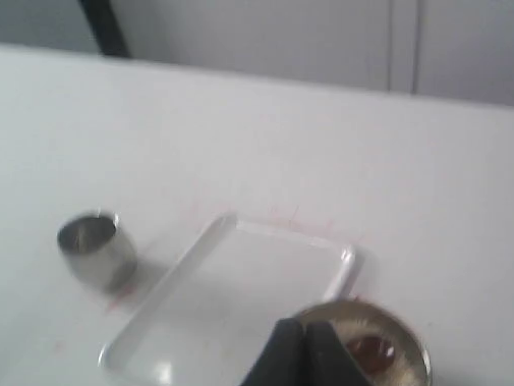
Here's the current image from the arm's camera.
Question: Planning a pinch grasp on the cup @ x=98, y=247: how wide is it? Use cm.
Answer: 7.5

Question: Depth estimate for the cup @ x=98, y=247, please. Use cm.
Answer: 55.4

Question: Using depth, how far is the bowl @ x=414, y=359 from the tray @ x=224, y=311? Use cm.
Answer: 22.0

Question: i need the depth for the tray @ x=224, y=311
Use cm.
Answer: 56.1

